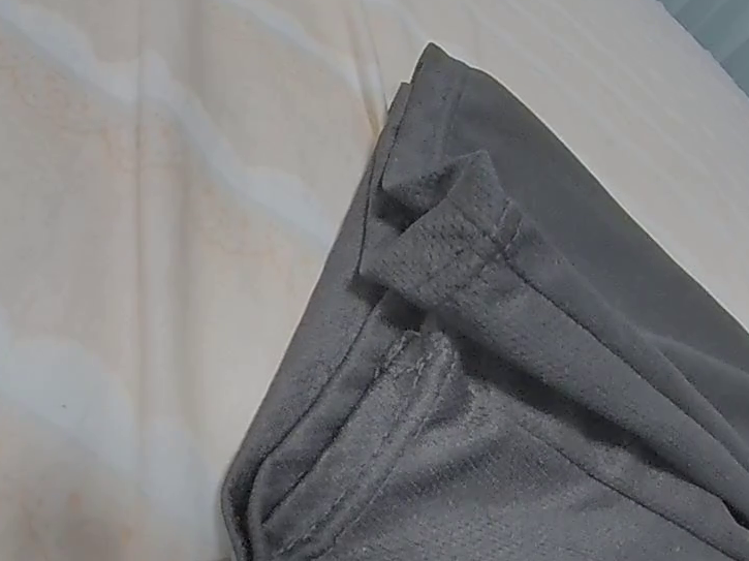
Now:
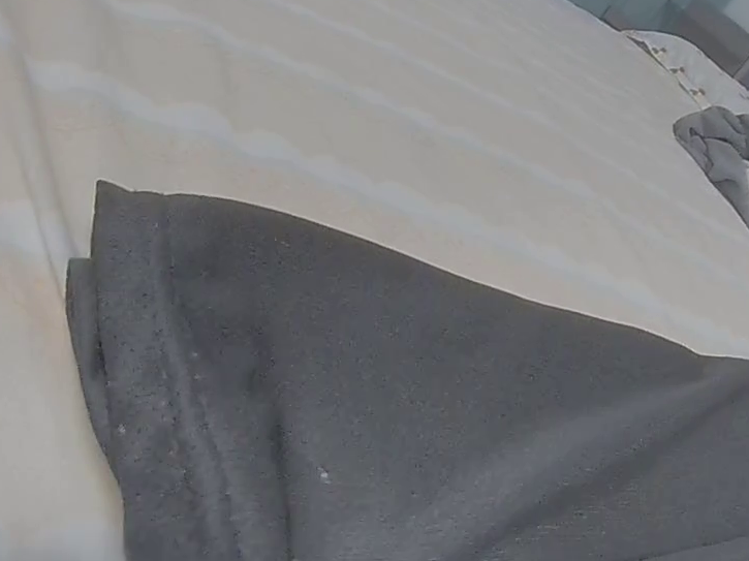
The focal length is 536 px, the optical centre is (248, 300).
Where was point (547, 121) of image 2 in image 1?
[705, 174]
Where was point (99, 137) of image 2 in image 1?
[398, 39]
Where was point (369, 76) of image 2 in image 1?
[575, 81]
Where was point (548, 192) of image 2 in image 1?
[694, 219]
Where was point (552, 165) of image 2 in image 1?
[702, 204]
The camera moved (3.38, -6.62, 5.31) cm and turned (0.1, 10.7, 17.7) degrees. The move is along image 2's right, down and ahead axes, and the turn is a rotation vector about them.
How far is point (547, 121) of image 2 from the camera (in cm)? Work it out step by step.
In image 1: (705, 174)
Lens distortion: too large to triangulate
Depth by eye ≈ 34.4 cm
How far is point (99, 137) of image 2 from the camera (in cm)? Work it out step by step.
In image 1: (398, 39)
Lens distortion: too large to triangulate
Depth by eye ≈ 15.8 cm
